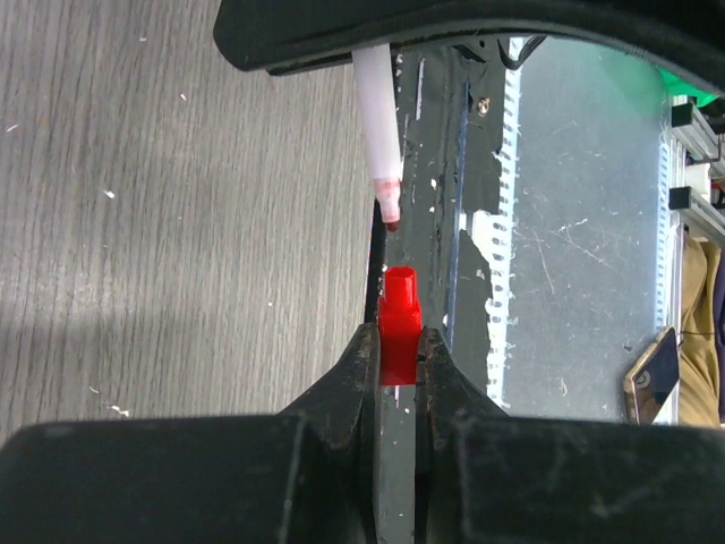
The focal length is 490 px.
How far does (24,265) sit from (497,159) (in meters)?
0.283

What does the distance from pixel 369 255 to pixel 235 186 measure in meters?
0.083

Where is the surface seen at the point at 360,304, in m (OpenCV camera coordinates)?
(0.000, 0.017, 0.262)

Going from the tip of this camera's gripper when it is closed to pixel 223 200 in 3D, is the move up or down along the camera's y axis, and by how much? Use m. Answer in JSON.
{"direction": "up", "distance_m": 0.049}

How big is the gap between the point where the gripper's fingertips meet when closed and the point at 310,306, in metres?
0.098

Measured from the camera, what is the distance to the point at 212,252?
208 millimetres

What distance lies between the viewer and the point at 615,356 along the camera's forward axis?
48.5 cm

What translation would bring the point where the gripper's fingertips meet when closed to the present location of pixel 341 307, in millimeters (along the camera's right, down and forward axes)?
(-20, 0, 104)

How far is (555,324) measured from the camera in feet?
1.311

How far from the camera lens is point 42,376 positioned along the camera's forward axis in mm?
169

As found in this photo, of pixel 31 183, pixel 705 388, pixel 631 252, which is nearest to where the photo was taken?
pixel 31 183

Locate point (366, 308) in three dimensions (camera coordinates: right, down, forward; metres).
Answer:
(0.003, 0.020, 0.264)

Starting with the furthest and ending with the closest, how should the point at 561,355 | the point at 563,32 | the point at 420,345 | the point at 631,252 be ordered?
the point at 631,252 > the point at 561,355 > the point at 420,345 > the point at 563,32

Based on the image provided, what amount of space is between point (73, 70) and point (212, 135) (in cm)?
5.1

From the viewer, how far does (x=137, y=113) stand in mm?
189

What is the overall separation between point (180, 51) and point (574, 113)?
0.353 m

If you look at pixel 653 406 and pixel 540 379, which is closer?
pixel 540 379

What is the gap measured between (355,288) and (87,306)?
123 millimetres

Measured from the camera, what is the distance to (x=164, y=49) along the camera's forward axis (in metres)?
0.196

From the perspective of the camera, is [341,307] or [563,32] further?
[341,307]

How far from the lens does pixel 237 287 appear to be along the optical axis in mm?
215

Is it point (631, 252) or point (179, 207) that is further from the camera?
point (631, 252)

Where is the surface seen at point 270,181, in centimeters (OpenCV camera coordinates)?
(-4.1, -4.1, 22.6)

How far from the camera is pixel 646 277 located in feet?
1.786

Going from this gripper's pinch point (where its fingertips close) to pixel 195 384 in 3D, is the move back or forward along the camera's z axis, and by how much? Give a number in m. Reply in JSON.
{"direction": "forward", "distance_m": 0.054}

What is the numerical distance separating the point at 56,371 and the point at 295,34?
13.6cm

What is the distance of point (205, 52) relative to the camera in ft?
0.678
